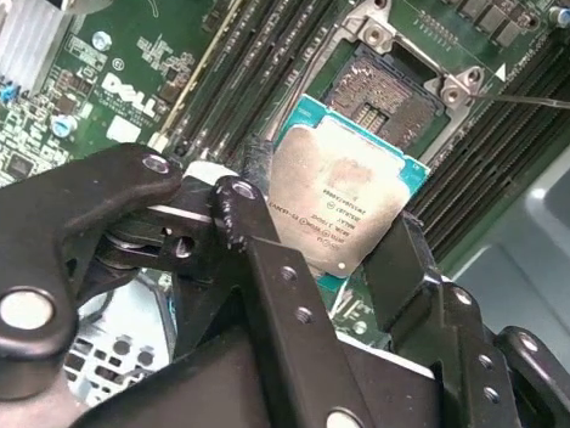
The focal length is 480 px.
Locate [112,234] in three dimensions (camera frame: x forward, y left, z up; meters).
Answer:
(0.099, 0.035, -0.004)

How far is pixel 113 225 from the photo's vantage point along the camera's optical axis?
98mm

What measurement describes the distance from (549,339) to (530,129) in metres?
0.104

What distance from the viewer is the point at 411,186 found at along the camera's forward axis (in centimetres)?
14.4

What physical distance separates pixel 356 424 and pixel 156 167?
6.7 cm

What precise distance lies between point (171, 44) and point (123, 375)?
0.206 m

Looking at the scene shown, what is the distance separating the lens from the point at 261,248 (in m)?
0.089

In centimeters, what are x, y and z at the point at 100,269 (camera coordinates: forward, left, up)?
(9.7, 3.7, -1.1)

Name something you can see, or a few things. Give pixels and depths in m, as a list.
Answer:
- cpu (342, 204): 0.145 m

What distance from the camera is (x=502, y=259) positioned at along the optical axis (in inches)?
9.55

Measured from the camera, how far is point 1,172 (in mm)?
249

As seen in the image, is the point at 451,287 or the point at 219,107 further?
the point at 219,107

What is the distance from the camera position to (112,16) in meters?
0.216

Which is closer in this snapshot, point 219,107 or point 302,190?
point 302,190

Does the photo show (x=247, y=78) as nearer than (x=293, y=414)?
No

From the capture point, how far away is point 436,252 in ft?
0.872

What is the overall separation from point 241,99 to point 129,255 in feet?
0.471

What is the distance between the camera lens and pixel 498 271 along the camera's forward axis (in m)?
0.241
